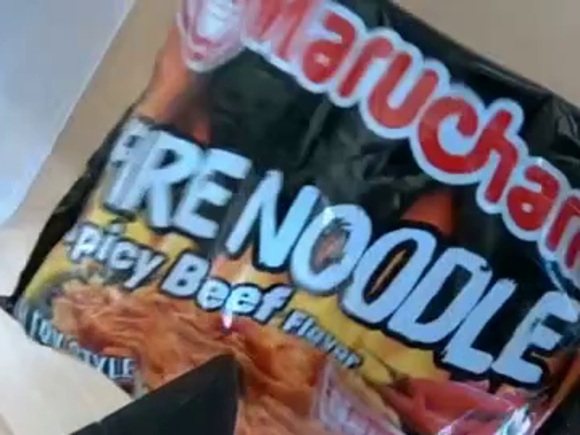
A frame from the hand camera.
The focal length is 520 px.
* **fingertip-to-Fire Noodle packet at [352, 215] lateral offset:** left by 1.2 centimeters
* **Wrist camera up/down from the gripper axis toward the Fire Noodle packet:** up
